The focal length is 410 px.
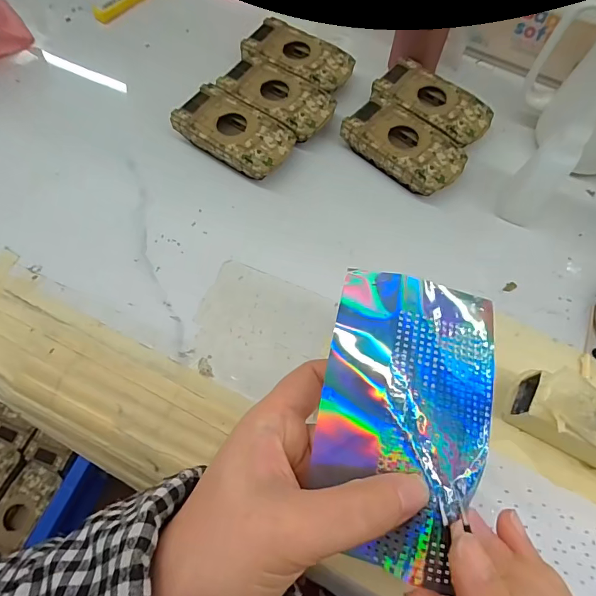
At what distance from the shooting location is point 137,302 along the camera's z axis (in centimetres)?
29.5

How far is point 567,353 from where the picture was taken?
281 mm

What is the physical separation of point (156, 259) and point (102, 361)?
0.271 ft

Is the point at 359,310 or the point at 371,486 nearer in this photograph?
the point at 371,486

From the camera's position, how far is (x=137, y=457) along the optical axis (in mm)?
249

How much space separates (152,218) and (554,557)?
346 mm

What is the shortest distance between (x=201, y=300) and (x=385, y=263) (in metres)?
0.139

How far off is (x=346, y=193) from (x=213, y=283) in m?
0.129

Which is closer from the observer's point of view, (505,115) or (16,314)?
(16,314)

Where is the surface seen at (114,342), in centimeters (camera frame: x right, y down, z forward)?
(-12.5, 3.0, 27.9)

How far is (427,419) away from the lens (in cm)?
17.1

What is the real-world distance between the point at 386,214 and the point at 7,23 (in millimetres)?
383

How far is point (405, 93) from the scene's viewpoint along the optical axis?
343mm

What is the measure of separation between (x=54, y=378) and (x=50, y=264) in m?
0.092

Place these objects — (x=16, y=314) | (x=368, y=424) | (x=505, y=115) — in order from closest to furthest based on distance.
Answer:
(x=368, y=424)
(x=16, y=314)
(x=505, y=115)

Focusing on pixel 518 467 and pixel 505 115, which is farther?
pixel 505 115

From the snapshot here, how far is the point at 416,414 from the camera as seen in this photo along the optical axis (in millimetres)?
172

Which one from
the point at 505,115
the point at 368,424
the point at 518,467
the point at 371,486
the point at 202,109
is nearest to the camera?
the point at 371,486

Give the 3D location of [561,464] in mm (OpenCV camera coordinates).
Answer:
(164, 103, 254)

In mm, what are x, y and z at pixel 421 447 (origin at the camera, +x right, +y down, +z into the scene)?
(51, 61, 168)

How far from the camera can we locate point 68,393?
0.855 feet

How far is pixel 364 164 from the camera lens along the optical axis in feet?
1.117

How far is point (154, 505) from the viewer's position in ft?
0.533
